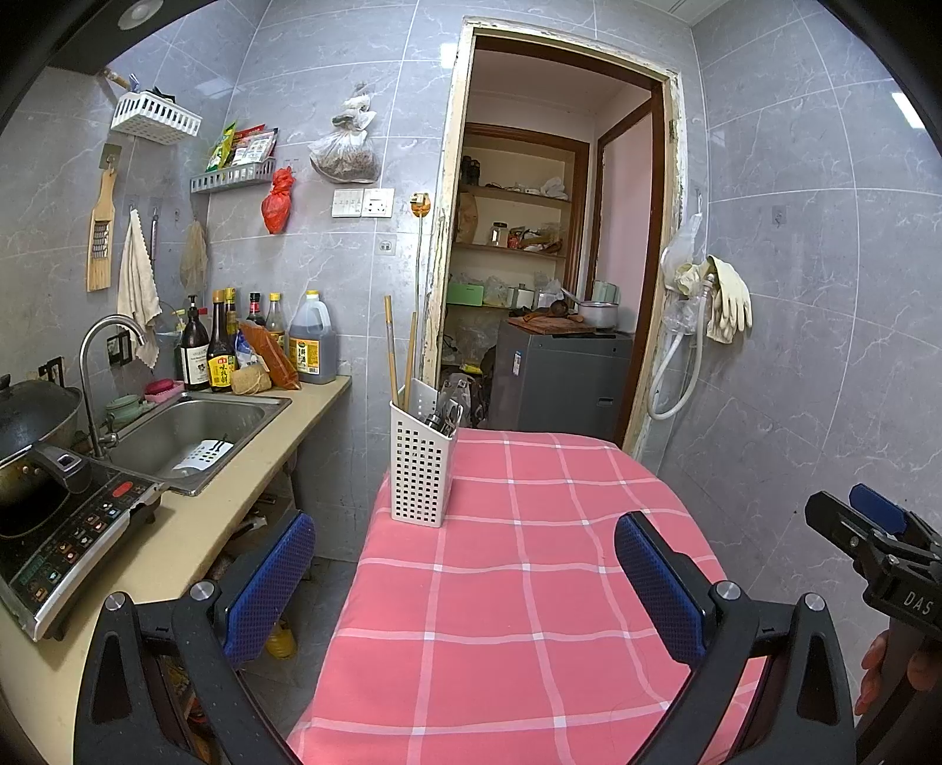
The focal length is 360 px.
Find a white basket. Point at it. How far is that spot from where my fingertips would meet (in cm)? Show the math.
Where the fingertips would meet: at (464, 505), depth ≈ 13.1 cm
White basket: at (420, 466), depth ≈ 43.7 cm
Forward = object depth − fingertip depth = 43.7 − 13.1 = 30.6 cm
Right of the fingertips ≈ -5.5 cm
Down from the fingertips ≈ 3.3 cm
Distance = √(forward² + right² + down²) = √(30.6² + (-5.5)² + 3.3²) = 31.3 cm
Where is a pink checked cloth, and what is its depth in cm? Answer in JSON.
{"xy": [495, 636], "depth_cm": 29.6}
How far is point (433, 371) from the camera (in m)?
1.055
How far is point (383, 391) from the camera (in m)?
1.051
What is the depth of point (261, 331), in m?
0.749
